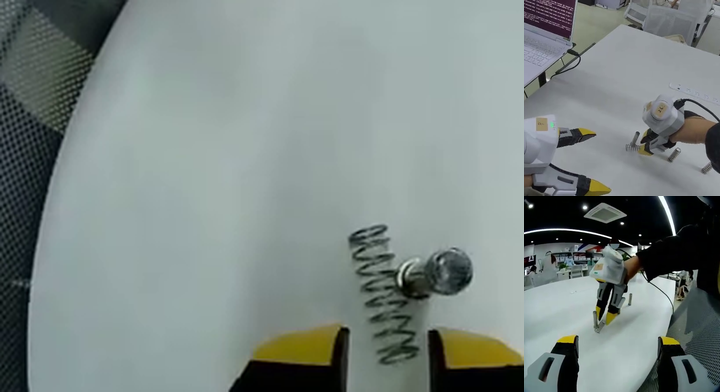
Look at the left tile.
Not the pixel distance, the real one: how far is the small coiled metal spring near (380, 290) from the spot at (340, 13)?
~13.9 centimeters
How far apart, point to point, are the spot at (269, 324) and the spot at (264, 53)?
~12.7 centimeters
Looking at this photo, what's the depth of the spot at (269, 324)?
~14.4 centimeters
Find the difference in distance from the camera, the spot at (340, 13) versus the small coiled metal spring near (380, 290).
~4.2 centimeters
Is the spot at (340, 363) less than 3.9 centimeters out from the lens?
No
